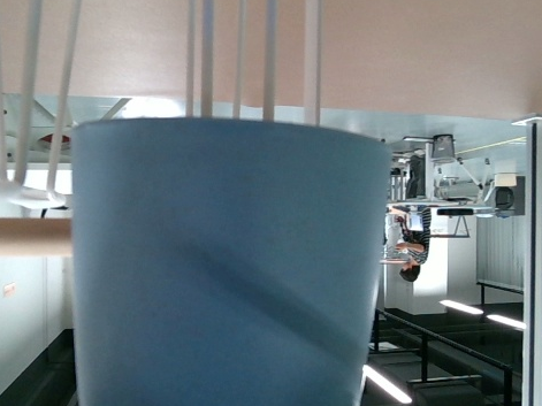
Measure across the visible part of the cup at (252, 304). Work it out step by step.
Actual size: about 7.1 cm
Edges: (74, 304), (371, 304)
Size in the image = 371 - 74 = 297 px
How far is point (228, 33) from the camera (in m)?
0.378
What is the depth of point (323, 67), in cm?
47.0
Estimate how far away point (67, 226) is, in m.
0.154
